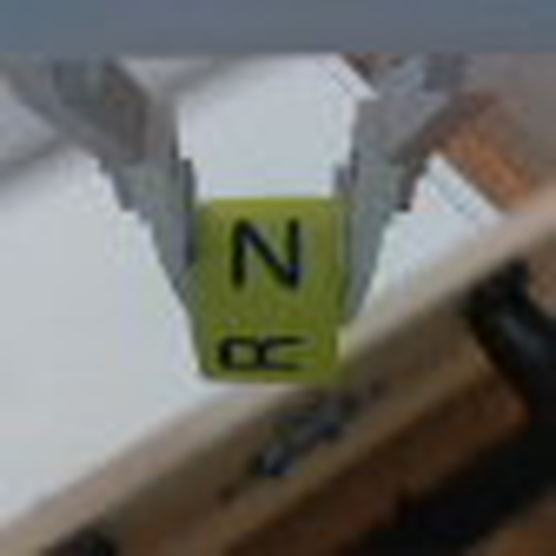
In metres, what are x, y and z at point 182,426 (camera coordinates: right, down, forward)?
(-0.037, 0.053, 0.251)

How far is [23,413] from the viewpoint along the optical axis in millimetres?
321

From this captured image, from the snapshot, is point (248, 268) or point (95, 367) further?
point (95, 367)

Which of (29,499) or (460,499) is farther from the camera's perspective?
(29,499)

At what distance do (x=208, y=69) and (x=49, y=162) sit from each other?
11.1 cm

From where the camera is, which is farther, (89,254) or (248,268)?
(89,254)

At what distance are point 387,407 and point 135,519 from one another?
0.135 meters

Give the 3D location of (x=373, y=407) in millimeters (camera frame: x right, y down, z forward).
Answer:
(42, 61, 331)

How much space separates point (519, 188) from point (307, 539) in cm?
30.4

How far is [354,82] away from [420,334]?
7.51 inches

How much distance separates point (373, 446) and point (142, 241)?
173mm

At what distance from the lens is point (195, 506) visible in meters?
0.297

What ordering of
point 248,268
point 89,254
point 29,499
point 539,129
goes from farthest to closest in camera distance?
1. point 539,129
2. point 89,254
3. point 29,499
4. point 248,268

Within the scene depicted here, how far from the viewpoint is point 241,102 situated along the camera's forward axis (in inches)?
16.38

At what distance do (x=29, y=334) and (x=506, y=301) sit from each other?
0.731 ft

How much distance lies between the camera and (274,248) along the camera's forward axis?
17.7 centimetres

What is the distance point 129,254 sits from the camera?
362 millimetres

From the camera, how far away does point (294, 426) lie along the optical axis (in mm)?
287

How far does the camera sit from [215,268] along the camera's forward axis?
6.90 inches

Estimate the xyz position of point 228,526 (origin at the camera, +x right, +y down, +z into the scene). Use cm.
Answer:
(-2.8, 12.5, 35.2)

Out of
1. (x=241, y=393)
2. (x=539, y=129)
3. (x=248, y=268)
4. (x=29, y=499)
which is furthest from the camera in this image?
(x=539, y=129)

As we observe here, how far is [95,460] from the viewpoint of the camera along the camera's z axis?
308 millimetres

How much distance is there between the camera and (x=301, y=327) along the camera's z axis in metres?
0.177
